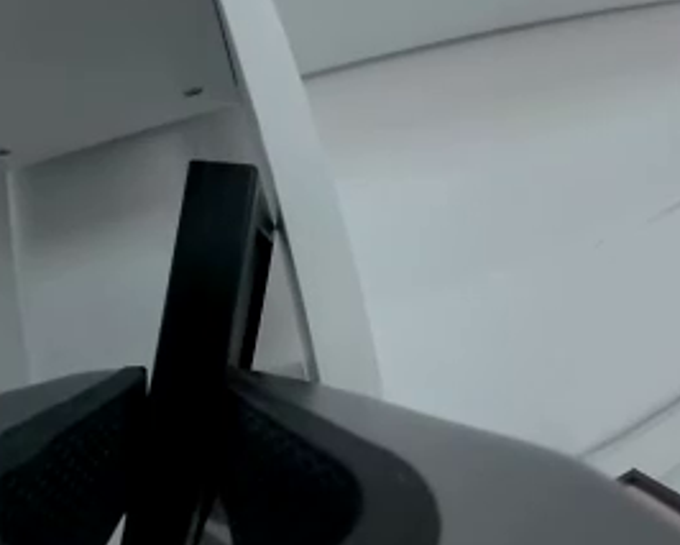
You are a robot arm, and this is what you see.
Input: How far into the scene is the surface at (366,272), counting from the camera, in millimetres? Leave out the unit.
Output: 351
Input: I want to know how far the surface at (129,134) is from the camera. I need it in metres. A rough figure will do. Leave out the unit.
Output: 0.31
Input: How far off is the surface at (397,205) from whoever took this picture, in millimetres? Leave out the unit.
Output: 354
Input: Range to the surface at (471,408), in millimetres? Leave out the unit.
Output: 370
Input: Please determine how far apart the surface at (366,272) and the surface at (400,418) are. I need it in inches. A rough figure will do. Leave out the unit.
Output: 11
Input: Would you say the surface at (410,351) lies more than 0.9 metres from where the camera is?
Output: No.
